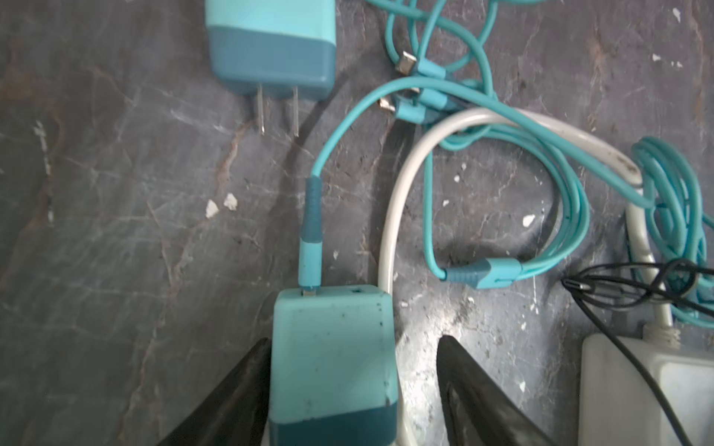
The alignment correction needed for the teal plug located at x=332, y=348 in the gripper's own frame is 0.01 m to the left and 0.02 m up.
